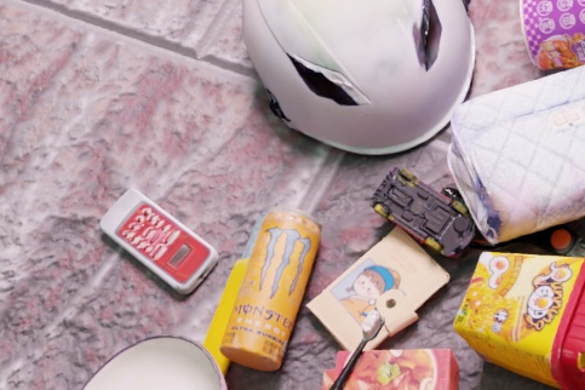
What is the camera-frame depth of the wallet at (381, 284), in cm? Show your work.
Opposite edges: (333, 338), (429, 254)
Actual size across the line of sight ≈ 11.6 cm
Apparent size = √((429 − 333)² + (338 − 254)²) = 128 px
Focal length ≈ 1110 px
Distance from the camera = focal length × actual size / apparent size = 1110 × 11.6 / 128 = 100.6 cm
